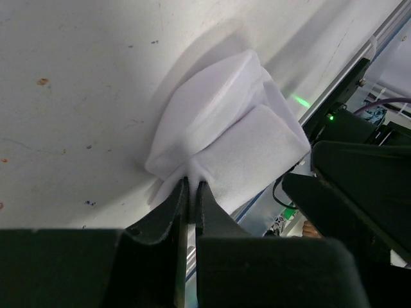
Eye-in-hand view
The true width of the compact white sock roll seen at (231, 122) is 8.8 centimetres.
